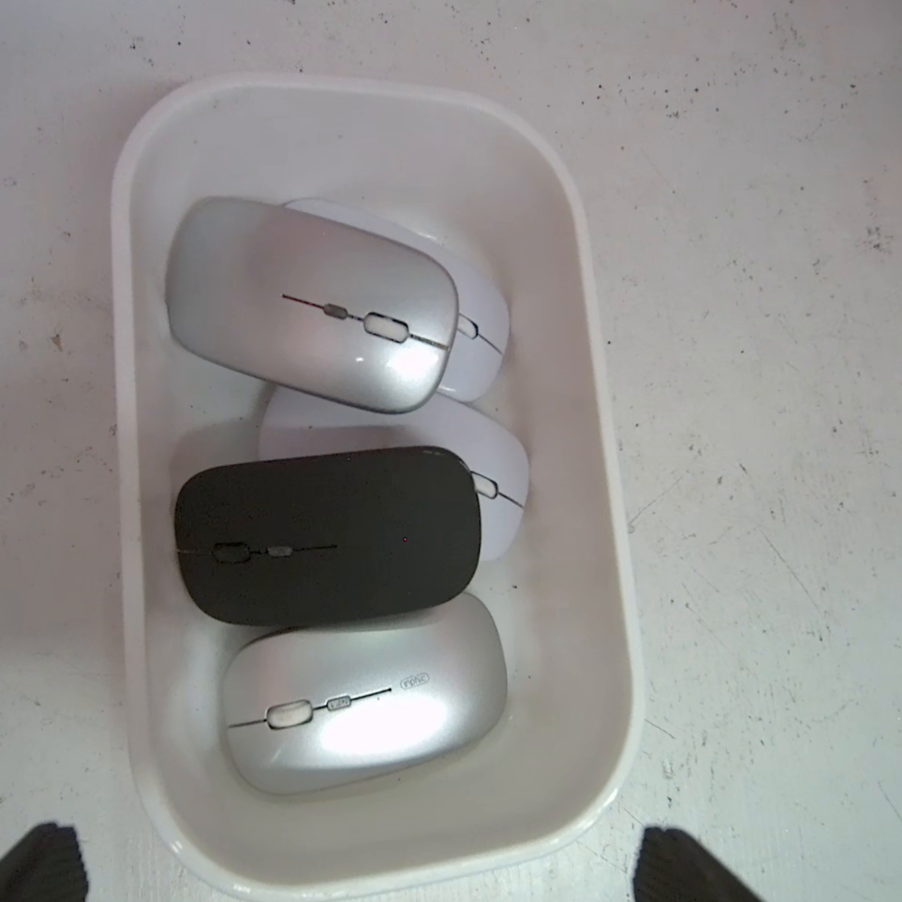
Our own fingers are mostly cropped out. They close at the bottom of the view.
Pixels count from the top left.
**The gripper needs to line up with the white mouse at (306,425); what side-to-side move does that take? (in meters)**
Roughly 0.028 meters left for the white mouse at (306,425).

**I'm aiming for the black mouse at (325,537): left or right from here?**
Left, as far as I can tell.

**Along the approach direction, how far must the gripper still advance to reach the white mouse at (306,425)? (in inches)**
The white mouse at (306,425) is 6.5 inches ahead.

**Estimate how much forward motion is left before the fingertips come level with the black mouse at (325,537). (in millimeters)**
Roughly 129 millimeters.

